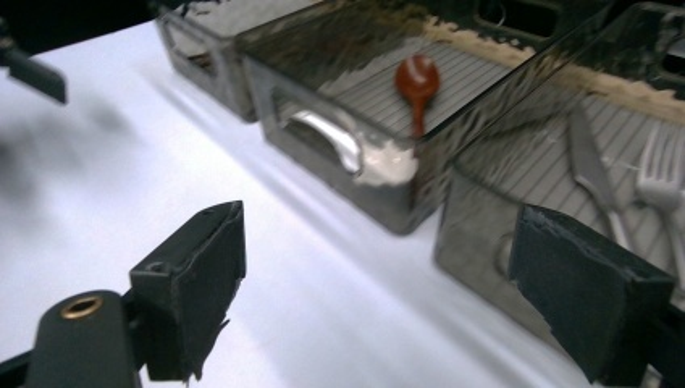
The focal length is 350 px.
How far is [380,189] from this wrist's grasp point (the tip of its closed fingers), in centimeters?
9.2

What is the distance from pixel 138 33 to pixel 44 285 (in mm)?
379

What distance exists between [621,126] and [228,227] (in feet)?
1.091

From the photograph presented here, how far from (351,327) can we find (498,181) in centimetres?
14.6

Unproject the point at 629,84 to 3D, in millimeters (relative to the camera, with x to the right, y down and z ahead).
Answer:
(244, -93, 296)

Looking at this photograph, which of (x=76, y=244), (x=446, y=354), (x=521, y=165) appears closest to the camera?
(x=446, y=354)

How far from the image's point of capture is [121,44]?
17.31 inches

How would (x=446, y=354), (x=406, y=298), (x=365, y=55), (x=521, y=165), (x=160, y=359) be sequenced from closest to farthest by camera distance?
(x=160, y=359)
(x=446, y=354)
(x=406, y=298)
(x=521, y=165)
(x=365, y=55)

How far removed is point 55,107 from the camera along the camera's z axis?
34.4 cm

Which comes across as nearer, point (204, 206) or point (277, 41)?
point (204, 206)

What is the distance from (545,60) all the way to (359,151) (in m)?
0.134

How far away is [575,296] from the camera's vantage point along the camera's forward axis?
7.2cm

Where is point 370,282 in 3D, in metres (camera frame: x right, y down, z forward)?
(0.016, 0.050, 0.199)

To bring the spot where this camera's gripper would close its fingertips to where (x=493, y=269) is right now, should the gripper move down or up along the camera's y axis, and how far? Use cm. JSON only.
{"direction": "down", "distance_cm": 3.0}

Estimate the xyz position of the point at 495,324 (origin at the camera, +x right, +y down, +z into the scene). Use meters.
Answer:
(0.078, 0.067, 0.179)

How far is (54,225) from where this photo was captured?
239 millimetres

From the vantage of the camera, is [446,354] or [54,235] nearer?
[446,354]

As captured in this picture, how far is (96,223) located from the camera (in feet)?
0.782

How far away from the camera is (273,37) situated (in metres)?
0.274

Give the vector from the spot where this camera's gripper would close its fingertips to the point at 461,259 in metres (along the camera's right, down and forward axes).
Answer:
(0.053, 0.028, 0.071)

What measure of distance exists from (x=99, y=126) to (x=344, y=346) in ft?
0.978

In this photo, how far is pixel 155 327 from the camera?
0.203 feet

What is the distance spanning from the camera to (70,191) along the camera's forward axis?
0.857ft

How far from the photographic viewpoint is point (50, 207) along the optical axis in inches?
9.88

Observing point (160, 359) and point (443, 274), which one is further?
point (443, 274)

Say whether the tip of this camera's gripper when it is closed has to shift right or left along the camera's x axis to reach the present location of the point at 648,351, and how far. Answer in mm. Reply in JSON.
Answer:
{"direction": "right", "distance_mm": 45}

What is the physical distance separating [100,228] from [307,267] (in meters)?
0.146
